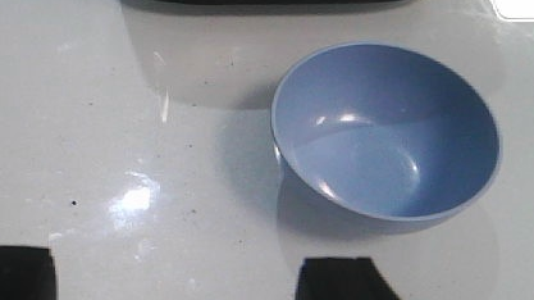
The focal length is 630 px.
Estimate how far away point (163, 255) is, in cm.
38.7
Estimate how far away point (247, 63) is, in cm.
48.2
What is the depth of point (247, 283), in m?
0.377
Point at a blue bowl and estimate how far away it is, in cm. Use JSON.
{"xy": [388, 133], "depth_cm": 43.3}
